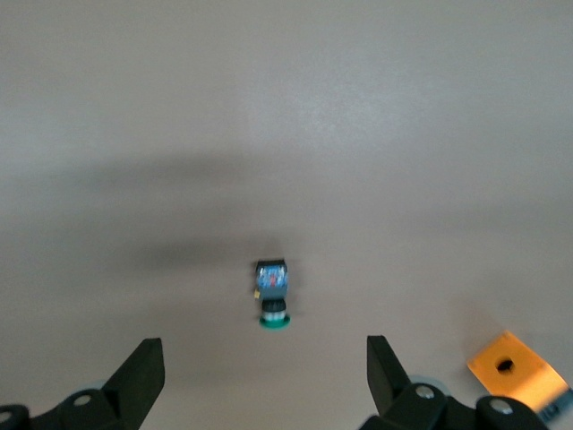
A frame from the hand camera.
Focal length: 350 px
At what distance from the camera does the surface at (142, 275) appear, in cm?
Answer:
I'd say 42.2 cm.
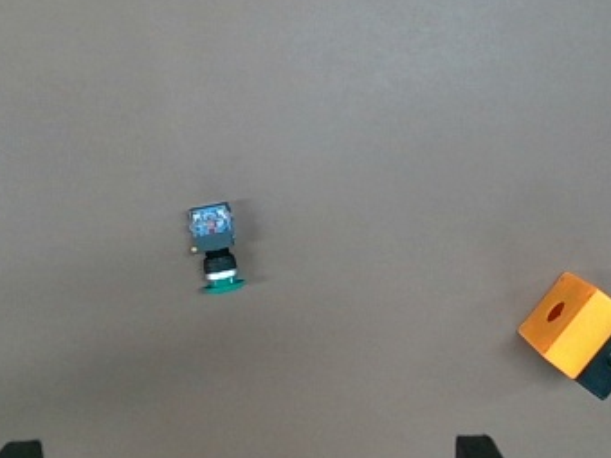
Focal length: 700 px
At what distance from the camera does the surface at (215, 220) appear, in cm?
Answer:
I'd say 60.6 cm.
